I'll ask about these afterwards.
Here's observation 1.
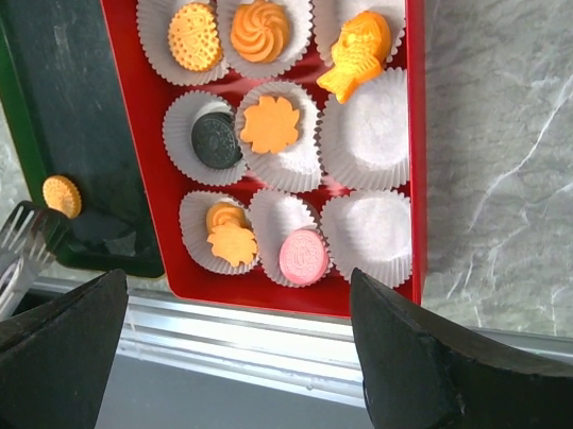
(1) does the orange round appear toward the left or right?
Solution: Left
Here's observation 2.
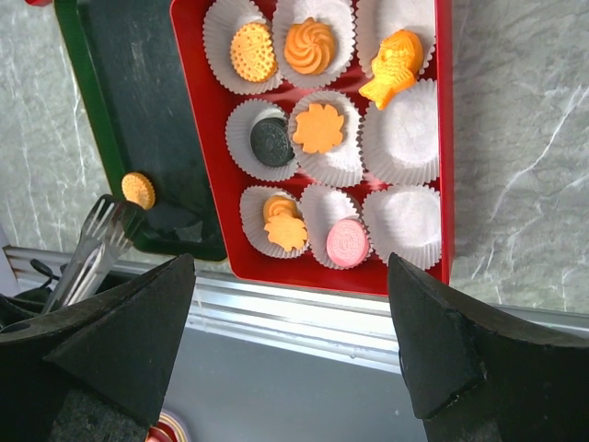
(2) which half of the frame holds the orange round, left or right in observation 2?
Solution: Left
